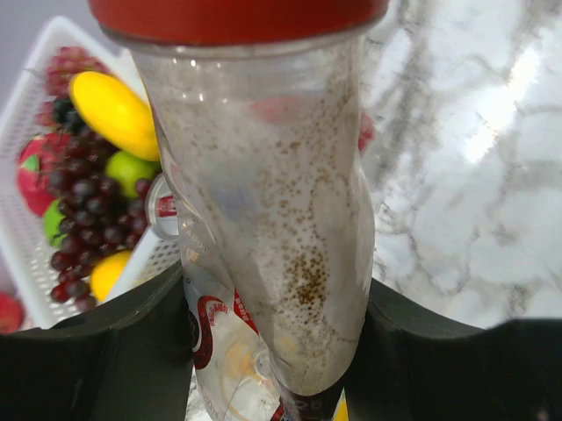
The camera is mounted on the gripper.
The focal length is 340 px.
Operator: Kindly provide the distance between the spot at (44,119) and the bottle near (263,220).
Robot: 510 millimeters
Operator: Check whether the distance from the camera to the bottle near (263,220) exceeds 100 millimeters. Answer yes or no.
Robot: no
Operator: Would the spot at (44,119) be more than 820 millimeters from the camera in this shot? Answer yes or no.
Robot: no
